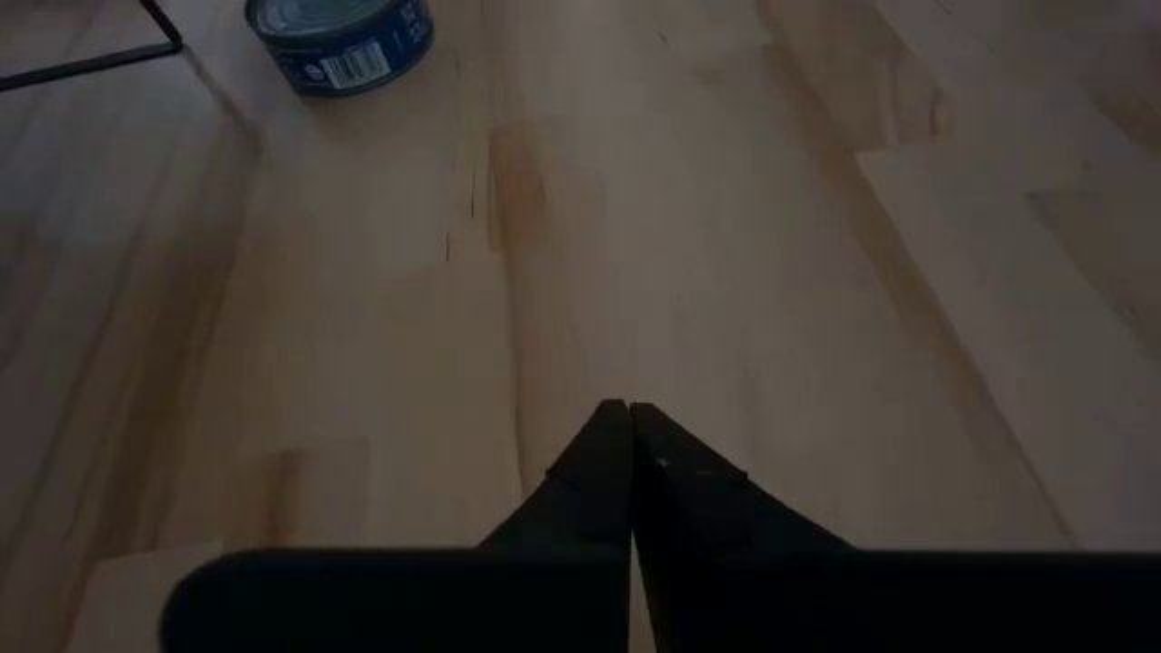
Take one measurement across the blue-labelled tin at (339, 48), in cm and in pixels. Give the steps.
True size ≈ 7.4 cm
Edges: (267, 48), (427, 48)
Size in pixels = 427 − 267 = 160 px
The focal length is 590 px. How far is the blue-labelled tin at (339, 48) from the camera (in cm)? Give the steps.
Distance = focal length × true size / size in pixels = 590 × 7.4 / 160 = 27.3 cm
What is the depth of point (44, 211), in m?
0.274
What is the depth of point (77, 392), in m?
0.214
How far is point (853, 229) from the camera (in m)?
0.206
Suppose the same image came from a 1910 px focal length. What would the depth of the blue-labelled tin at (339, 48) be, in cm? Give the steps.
Distance = focal length × true size / size in pixels = 1910 × 7.4 / 160 = 88.3 cm
